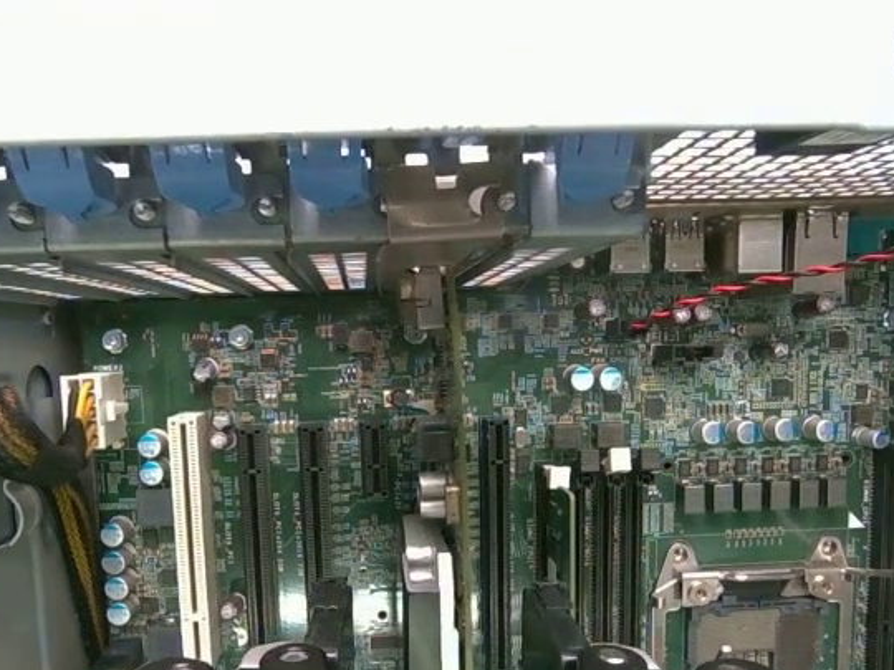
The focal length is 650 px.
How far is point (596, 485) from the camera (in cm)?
22.4
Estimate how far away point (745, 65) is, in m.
0.071
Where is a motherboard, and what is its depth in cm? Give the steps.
Position in the image: (663, 447)
Edge pixels: (105, 556), (873, 488)
Span in pixels = √((873 - 105)² + (556 - 488)²) = 771 px
True span ≈ 27.3 cm
Distance = focal length × true span / span in pixels = 650 × 27.3 / 771 = 23.0 cm
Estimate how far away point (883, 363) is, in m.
0.231
